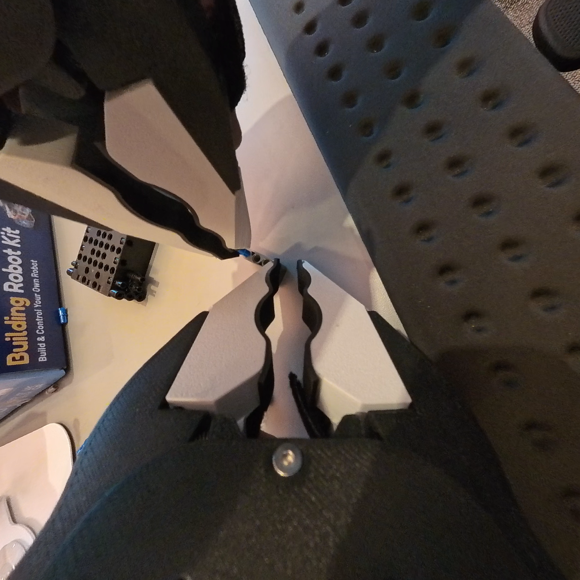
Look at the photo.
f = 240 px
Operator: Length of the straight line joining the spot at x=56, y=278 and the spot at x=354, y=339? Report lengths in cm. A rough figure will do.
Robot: about 32 centimeters
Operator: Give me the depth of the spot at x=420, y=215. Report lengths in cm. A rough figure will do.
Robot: about 11 centimeters
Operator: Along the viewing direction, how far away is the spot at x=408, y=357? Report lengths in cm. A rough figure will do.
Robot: about 8 centimeters
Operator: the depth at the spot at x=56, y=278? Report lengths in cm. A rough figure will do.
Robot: about 26 centimeters
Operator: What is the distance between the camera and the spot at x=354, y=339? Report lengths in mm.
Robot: about 82 millimeters
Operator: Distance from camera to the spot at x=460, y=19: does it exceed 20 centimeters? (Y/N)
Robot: N
